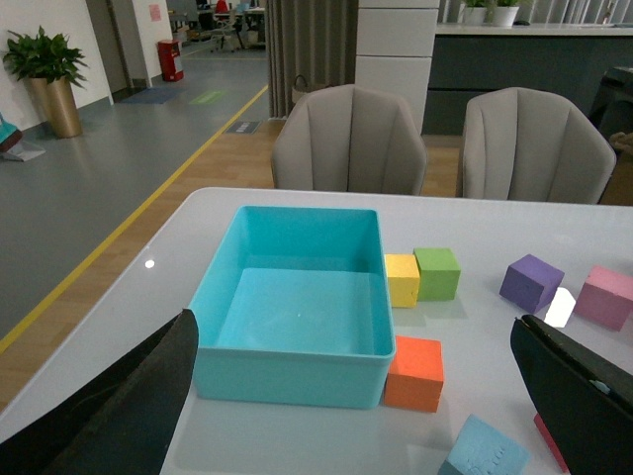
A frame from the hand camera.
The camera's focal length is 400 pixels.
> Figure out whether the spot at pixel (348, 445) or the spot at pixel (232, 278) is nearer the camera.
the spot at pixel (348, 445)
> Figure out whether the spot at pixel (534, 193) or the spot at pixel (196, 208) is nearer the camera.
the spot at pixel (196, 208)
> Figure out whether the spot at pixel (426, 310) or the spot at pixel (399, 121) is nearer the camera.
the spot at pixel (426, 310)
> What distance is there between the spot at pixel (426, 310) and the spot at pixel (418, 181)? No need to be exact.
about 515 millimeters
